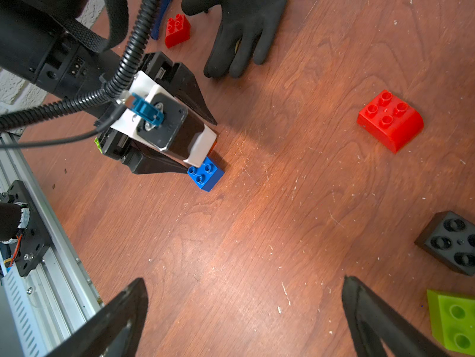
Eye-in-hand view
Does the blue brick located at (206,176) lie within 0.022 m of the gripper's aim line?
no
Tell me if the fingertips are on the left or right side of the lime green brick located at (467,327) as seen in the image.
left
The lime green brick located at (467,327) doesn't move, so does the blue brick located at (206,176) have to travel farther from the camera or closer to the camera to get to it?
closer
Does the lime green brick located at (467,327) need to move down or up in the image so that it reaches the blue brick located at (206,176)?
up
